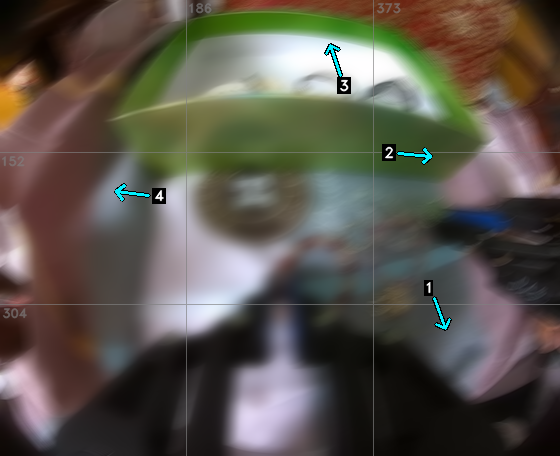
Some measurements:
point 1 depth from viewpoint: 112 mm
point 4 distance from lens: 119 mm
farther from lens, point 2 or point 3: point 3
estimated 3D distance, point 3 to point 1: 332 mm
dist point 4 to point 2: 239 mm
